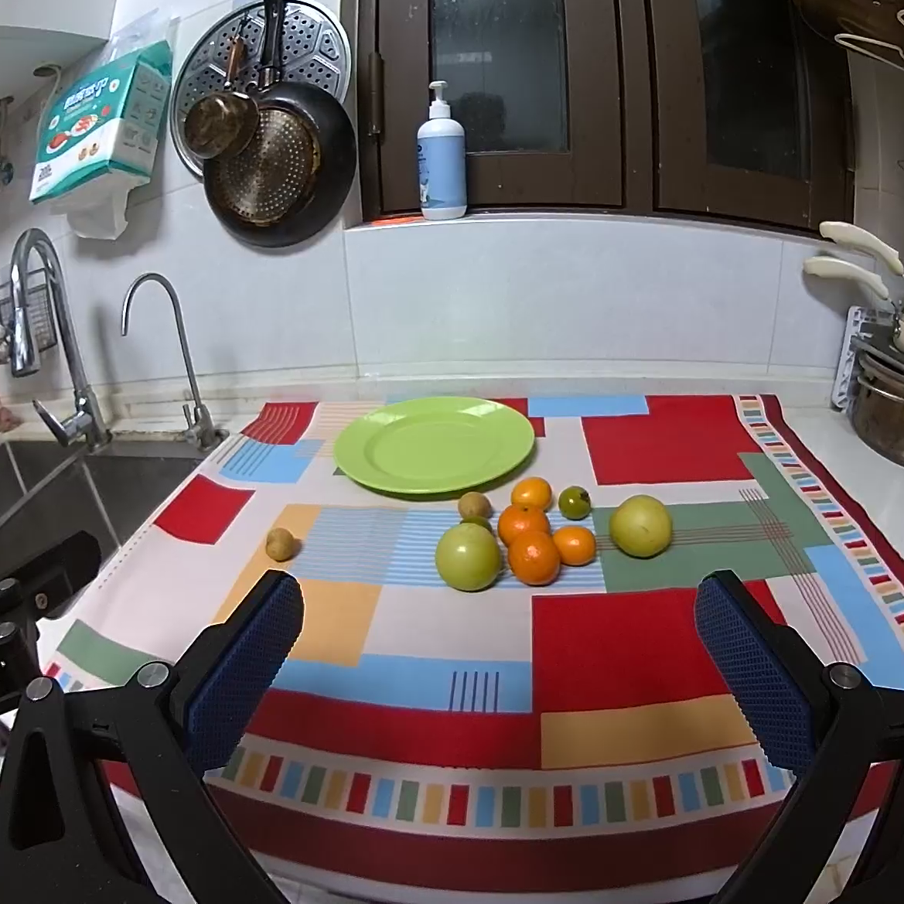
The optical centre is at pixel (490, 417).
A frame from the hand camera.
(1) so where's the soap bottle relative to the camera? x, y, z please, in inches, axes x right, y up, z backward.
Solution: (-2.8, 12.9, -20.3)
